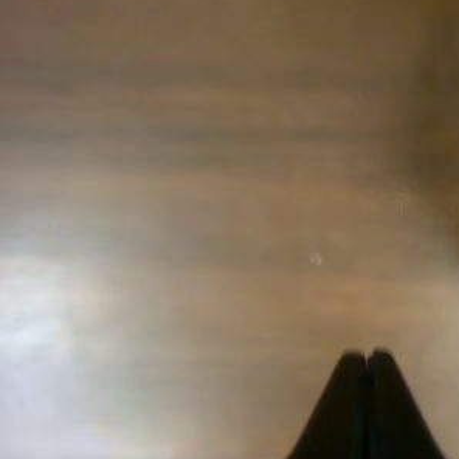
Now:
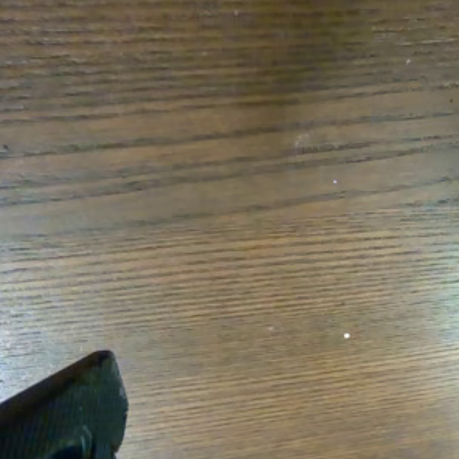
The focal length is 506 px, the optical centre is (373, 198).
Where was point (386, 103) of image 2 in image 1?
[347, 99]
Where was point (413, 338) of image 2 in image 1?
[364, 269]
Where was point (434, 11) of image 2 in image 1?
[380, 43]
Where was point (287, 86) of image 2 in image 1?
[284, 82]
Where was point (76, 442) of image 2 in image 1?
on the gripper
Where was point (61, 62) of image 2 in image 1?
[156, 57]
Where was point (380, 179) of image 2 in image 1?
[342, 149]
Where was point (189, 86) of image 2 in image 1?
[226, 77]
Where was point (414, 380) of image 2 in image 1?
[365, 303]
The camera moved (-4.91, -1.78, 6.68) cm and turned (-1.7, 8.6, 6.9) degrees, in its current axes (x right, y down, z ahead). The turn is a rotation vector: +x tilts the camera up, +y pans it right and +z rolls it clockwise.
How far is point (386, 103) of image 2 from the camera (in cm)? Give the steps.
In image 1: (347, 99)
Lens distortion: small
Without the rotation = (347, 99) rotated by (1.7, -8.6, -6.9) degrees = (256, 90)
Shift in x = 256 - 386 = -130 px
Pixels from centre = 256 - 373 = -117 px
Depth = (focal length * move right - pixels from centre * move ahead) / shift = (506 * (-4.91) - (-117) * 6.68) / (-130) = (-2484.46 - (-781.56)) / (-130) = -1702.9 / (-130) = 13.1 cm
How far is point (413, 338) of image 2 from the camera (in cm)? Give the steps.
In image 1: (364, 269)
Lens distortion: small
Without the rotation = (364, 269) rotated by (1.7, -8.6, -6.9) degrees = (295, 260)
Shift in x = 295 - 413 = -118 px
Pixels from centre = 295 - 373 = -78 px
Depth = (focal length * move right - pixels from centre * move ahead) / shift = (506 * (-4.91) - (-78) * 6.68) / (-118) = (-2484.46 - (-521.04)) / (-118) = -1963.42 / (-118) = 16.6 cm
